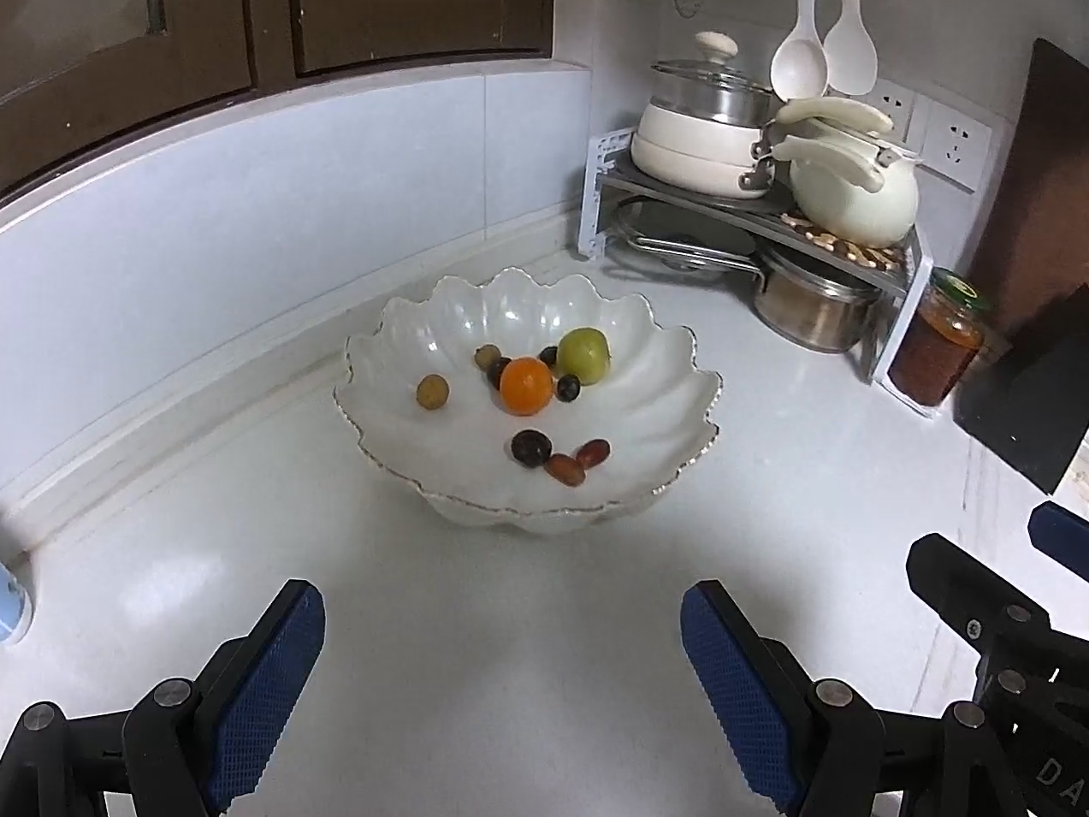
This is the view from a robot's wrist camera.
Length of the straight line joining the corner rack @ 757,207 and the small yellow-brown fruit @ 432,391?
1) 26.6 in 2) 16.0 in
2)
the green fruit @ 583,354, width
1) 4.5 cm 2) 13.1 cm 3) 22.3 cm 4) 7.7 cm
1)
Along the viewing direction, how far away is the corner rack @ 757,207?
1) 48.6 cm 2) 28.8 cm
1)
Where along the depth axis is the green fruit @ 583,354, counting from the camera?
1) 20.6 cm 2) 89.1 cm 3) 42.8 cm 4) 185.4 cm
3)
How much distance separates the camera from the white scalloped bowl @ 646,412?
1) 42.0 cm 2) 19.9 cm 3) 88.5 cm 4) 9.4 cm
1)
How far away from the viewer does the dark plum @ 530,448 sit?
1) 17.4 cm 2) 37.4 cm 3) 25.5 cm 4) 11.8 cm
2)
